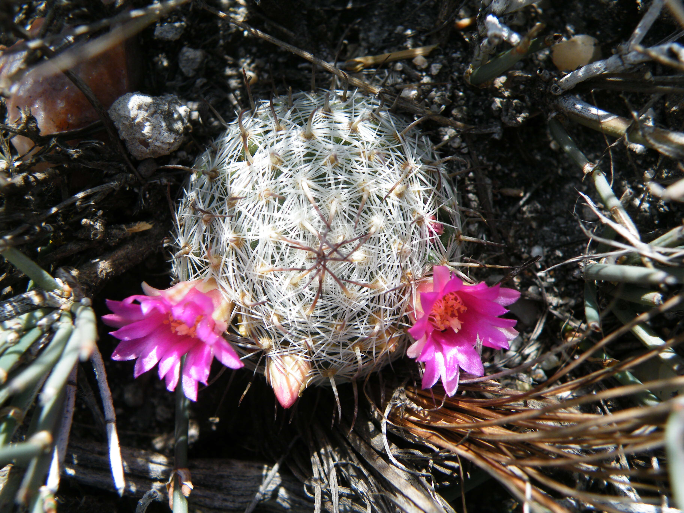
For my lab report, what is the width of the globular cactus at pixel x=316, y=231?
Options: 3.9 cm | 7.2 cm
3.9 cm
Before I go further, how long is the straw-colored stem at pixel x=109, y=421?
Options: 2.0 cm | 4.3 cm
2.0 cm
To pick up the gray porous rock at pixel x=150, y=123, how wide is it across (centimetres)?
1.0 cm
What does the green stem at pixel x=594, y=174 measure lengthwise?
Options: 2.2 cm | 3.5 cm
2.2 cm
